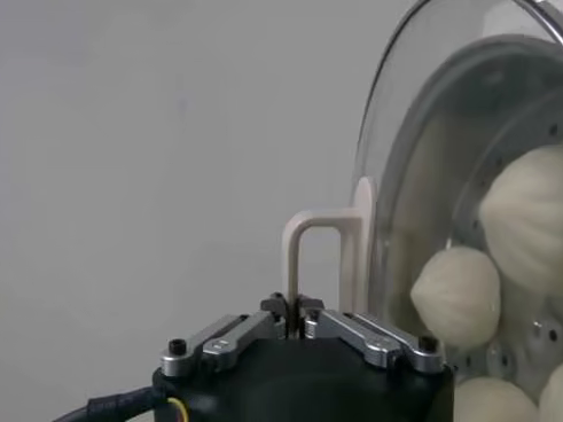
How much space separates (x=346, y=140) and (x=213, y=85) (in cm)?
20.1

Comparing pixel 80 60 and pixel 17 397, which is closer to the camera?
pixel 80 60

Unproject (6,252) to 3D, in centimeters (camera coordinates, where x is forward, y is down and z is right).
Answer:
(54.1, 6.2, -40.8)

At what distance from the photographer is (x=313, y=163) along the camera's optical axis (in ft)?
1.764

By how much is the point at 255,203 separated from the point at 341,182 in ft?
0.415

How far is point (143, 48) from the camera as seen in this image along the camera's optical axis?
516 mm

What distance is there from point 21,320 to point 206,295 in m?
0.287

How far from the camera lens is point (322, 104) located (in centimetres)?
52.9

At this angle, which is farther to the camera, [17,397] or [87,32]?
[17,397]

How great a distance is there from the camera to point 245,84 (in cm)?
52.2

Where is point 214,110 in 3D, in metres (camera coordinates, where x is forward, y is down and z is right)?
(0.523, -0.139, -0.093)

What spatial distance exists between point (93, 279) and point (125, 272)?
5.0 cm

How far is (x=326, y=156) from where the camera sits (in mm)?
538

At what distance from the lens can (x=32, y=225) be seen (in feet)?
1.765

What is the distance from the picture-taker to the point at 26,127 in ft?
1.718

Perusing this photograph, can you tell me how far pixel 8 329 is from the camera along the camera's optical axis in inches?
21.80

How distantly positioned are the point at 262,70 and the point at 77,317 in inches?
17.81

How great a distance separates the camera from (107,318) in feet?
1.822

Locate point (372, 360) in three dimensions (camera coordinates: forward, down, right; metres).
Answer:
(0.153, 0.061, 0.037)

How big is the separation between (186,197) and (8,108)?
0.283 metres
